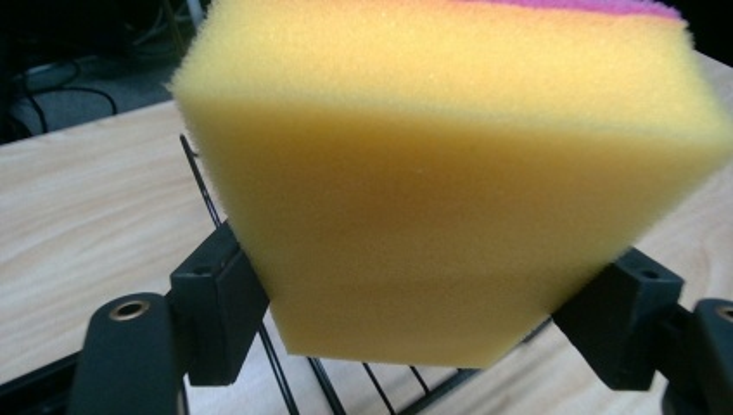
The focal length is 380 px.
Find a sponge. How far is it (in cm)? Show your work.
Pixel: (450, 199)
Opposite edges: (215, 184), (699, 184)
Apparent size = 699 - 215 = 484 px
Real size ~ 5.8 cm
Distance from the camera = focal length * real size / apparent size = 380 * 5.8 / 484 = 4.6 cm
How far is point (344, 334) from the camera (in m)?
0.091
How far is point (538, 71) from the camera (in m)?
0.040
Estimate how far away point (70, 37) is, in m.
1.329
